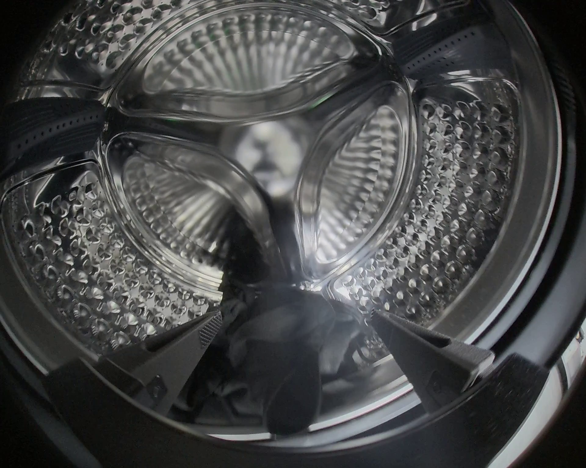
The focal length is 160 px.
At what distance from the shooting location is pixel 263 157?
0.177 metres

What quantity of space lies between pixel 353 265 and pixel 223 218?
0.771ft

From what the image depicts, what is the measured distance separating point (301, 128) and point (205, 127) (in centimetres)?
11.0

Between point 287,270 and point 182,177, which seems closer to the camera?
point 182,177

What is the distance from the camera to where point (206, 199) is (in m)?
0.191

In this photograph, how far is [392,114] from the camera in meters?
0.168

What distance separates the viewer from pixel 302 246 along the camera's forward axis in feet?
0.842

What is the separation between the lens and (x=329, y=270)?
298 millimetres

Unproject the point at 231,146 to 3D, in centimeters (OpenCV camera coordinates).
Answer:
(-7.1, -10.2, 16.4)

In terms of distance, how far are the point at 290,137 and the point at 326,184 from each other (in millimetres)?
80

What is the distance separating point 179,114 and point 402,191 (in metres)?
0.330

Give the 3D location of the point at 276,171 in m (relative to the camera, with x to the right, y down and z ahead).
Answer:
(-0.020, -0.077, 0.187)

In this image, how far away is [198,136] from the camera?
14.5 cm

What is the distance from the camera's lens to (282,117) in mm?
156

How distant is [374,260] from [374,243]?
1.19 inches

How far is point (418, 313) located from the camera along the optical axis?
0.157 metres

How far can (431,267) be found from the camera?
16.7cm

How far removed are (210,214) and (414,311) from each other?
11.99 inches

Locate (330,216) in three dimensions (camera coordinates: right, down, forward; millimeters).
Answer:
(59, -26, 244)

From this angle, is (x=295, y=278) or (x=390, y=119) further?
(x=295, y=278)

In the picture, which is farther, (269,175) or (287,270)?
(287,270)
